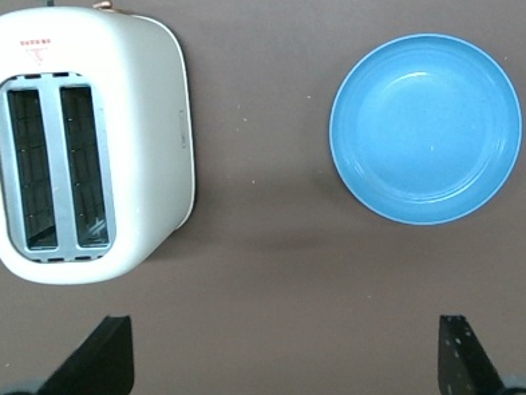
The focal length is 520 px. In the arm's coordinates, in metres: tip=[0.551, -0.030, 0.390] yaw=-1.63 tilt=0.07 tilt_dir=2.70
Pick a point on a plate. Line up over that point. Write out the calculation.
Plate: pixel (427, 111)
Where the gripper would land: (320, 131)
Error right in the picture: about 0.114 m
Error up in the picture: about 0.021 m
Picture right, in the arm's axes = (cos(yaw), sin(yaw)) = (cos(-1.63), sin(-1.63)) = (-0.059, -0.998)
Picture up, in the arm's axes = (-sin(yaw), cos(yaw)) = (0.998, -0.059)
Move = error right * picture right + error up * picture up = 0.114 * (-0.059, -0.998) + 0.021 * (0.998, -0.059) = (0.014, -0.115) m
Target = tip + move = (0.551, -0.030) + (0.014, -0.115) = (0.565, -0.145) m
Length of the move = sqrt(0.014^2 + (-0.115)^2) = 0.116 m
Lined up to begin with (within 0.02 m)? 0.116 >= 0.02, so no
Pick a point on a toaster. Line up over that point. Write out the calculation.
Toaster: pixel (82, 111)
Where the gripper would land: (320, 131)
Error right in the picture: about -0.186 m
Error up in the picture: about 0.041 m
Picture right, in the arm's axes = (cos(yaw), sin(yaw)) = (cos(-1.63), sin(-1.63)) = (-0.059, -0.998)
Picture up, in the arm's axes = (-sin(yaw), cos(yaw)) = (0.998, -0.059)
Move = error right * picture right + error up * picture up = -0.186 * (-0.059, -0.998) + 0.041 * (0.998, -0.059) = (0.052, 0.183) m
Target = tip + move = (0.551, -0.030) + (0.052, 0.183) = (0.603, 0.153) m
Length of the move = sqrt(0.052^2 + 0.183^2) = 0.190 m
Lined up to begin with (within 0.02 m)? 0.190 >= 0.02, so no
